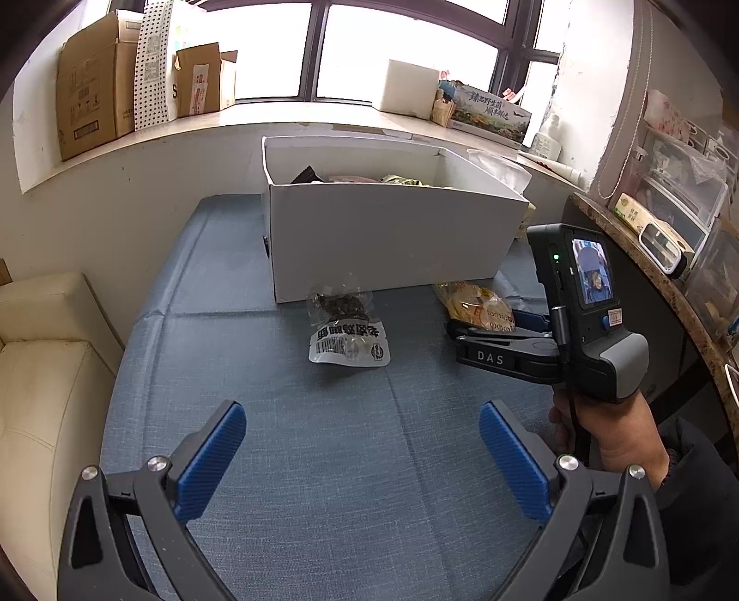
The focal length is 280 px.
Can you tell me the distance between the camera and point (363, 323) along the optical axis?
24.7 centimetres

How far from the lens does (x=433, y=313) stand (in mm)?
292

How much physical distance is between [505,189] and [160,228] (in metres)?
0.60

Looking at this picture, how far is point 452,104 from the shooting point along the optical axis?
590 millimetres

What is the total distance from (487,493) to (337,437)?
124mm

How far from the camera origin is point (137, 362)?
0.635 feet

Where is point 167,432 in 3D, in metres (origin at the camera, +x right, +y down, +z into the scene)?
(-0.148, 0.084, 0.163)

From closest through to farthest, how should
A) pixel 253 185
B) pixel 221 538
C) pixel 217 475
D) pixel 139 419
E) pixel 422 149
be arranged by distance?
pixel 217 475 < pixel 221 538 < pixel 139 419 < pixel 422 149 < pixel 253 185

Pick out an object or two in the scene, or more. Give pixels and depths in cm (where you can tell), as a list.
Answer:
- box [388, 236]: 25.3 cm
- cream sofa [42, 370]

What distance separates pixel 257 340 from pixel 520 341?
21.3 cm

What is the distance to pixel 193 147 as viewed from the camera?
351mm

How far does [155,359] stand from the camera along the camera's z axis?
201mm

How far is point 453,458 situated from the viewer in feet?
0.62

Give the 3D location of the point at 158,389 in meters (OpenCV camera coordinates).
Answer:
(-0.170, 0.057, 0.184)

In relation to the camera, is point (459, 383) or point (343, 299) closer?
point (459, 383)

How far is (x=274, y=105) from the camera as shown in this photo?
0.61 metres

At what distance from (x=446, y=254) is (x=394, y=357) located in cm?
13.1

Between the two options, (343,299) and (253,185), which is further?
(253,185)
